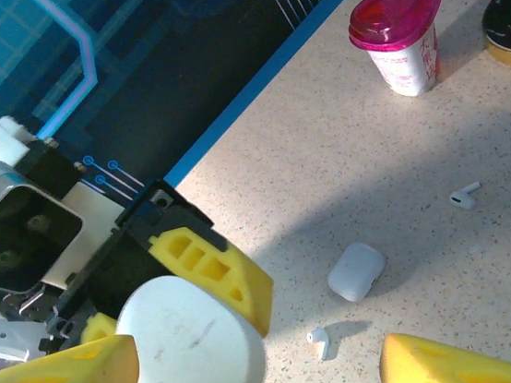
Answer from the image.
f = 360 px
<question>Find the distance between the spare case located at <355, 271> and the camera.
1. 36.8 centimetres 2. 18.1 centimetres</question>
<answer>1</answer>
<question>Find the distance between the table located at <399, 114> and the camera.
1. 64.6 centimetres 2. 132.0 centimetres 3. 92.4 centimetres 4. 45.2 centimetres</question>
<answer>4</answer>
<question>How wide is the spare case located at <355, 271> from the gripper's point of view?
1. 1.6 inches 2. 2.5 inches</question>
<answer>1</answer>
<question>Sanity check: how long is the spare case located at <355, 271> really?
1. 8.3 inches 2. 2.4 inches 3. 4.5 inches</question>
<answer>2</answer>
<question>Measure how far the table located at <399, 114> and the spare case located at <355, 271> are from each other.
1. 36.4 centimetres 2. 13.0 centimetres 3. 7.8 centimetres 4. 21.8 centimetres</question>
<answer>4</answer>
